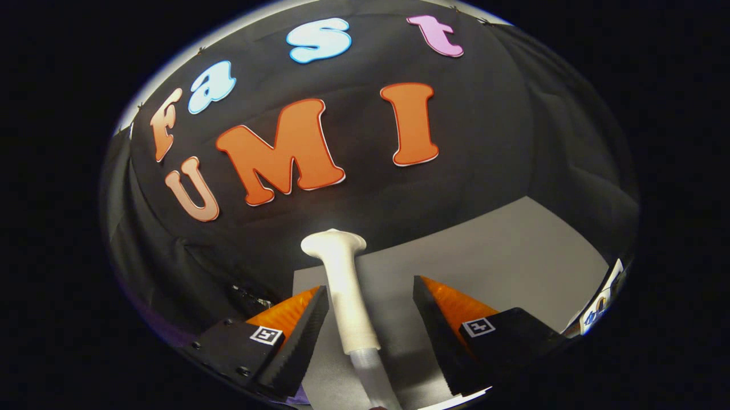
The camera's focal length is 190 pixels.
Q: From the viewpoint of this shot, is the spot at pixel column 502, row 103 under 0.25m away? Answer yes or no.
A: no
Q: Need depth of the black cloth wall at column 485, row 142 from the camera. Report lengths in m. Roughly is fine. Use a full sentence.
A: The black cloth wall at column 485, row 142 sits 0.60m from the camera.
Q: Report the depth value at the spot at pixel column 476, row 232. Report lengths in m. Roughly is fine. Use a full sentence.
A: The spot at pixel column 476, row 232 appears at a camera distance of 0.28m.
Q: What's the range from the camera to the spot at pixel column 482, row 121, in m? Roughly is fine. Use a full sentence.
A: From the viewpoint of this photo, the spot at pixel column 482, row 121 is 0.54m away.
